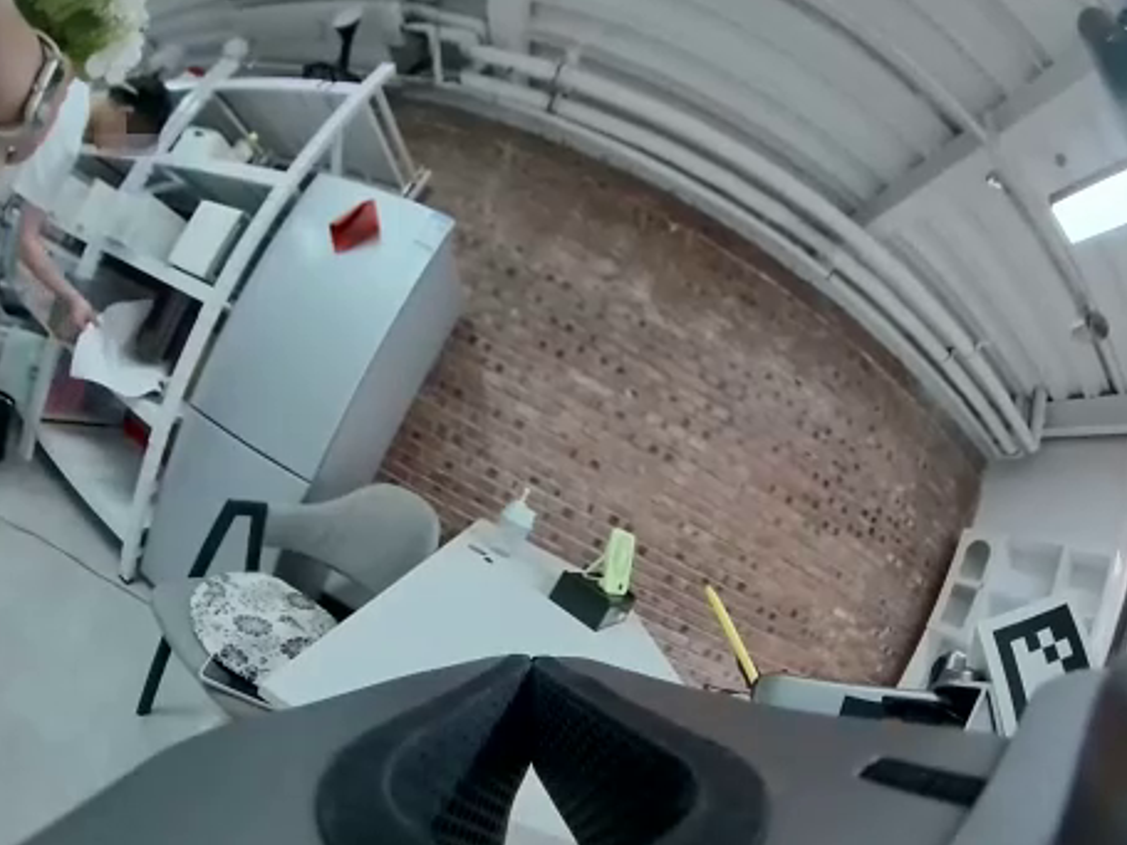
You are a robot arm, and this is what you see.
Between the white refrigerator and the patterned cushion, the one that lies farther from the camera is the white refrigerator.
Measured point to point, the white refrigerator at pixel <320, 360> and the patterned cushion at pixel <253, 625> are 70 centimetres apart.
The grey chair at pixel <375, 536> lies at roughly 92 centimetres from the camera.
